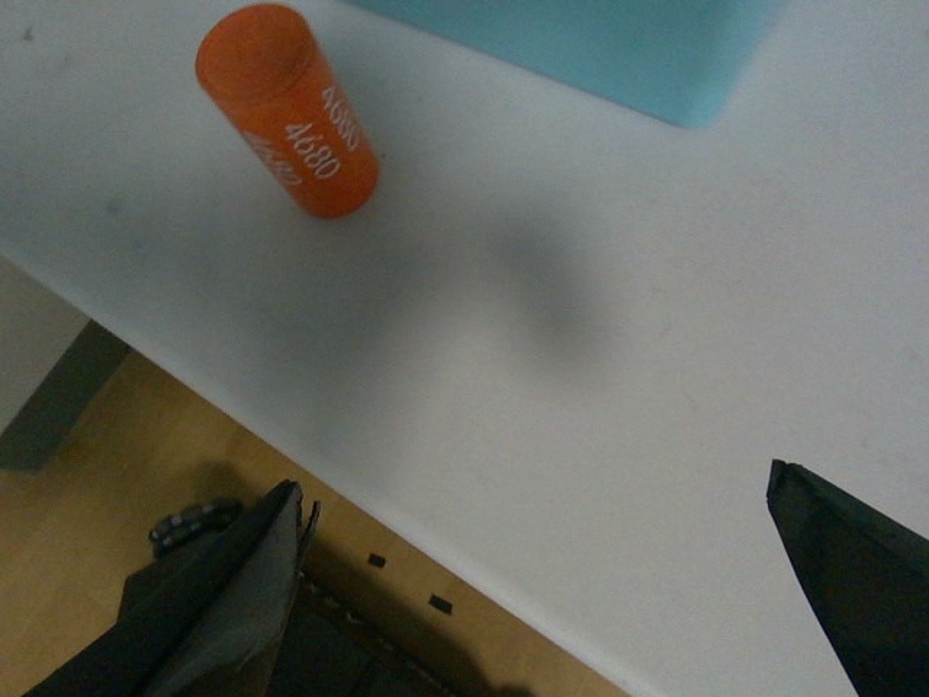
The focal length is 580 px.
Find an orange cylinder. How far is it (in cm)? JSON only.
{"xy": [263, 68], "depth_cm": 20.7}
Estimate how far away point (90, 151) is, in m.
0.31
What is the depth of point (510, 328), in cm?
24.6
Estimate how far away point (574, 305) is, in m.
0.24
